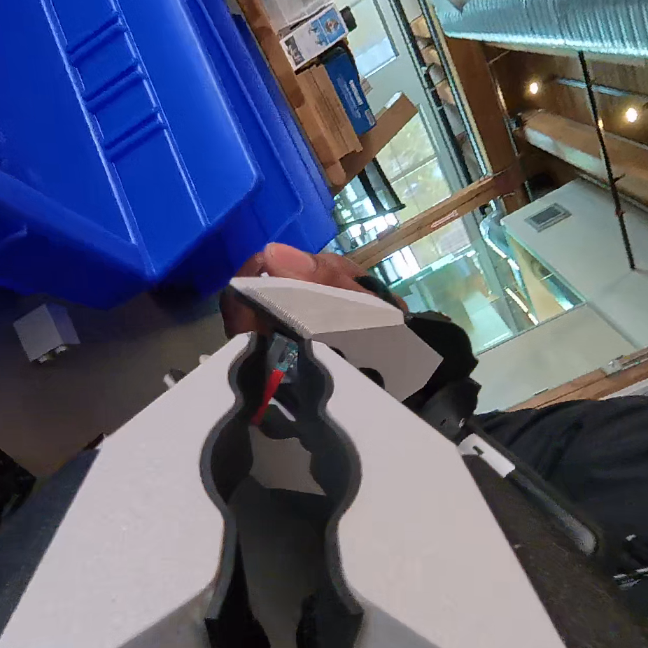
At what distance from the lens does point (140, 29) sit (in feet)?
0.766

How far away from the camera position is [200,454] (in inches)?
3.53

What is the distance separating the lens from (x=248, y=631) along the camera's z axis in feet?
0.764

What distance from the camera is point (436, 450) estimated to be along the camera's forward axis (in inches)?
3.72

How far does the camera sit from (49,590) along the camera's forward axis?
0.065m

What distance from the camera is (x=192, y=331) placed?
1.205ft

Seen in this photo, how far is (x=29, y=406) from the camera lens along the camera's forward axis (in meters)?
0.187
